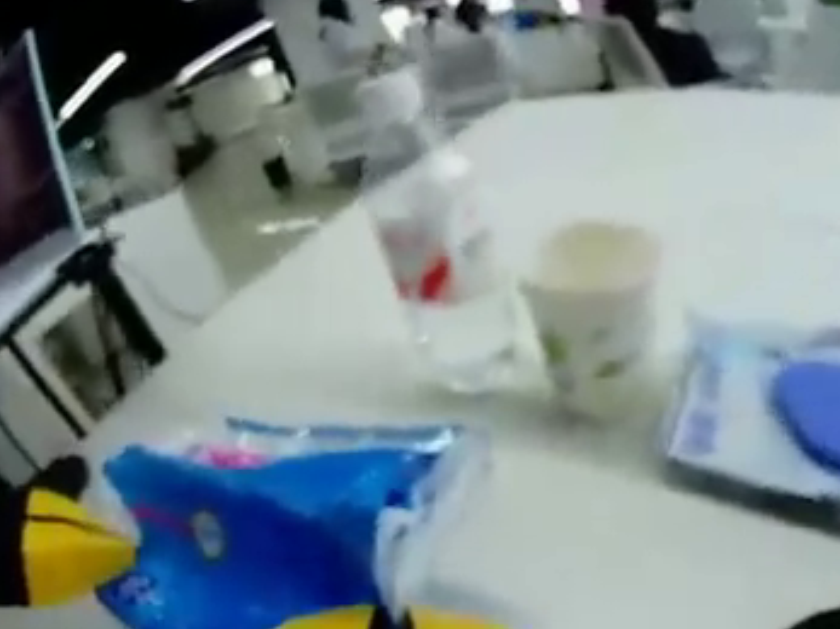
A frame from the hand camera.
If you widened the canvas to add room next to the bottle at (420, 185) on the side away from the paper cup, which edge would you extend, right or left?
Left.
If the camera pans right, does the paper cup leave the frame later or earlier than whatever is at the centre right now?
Later.
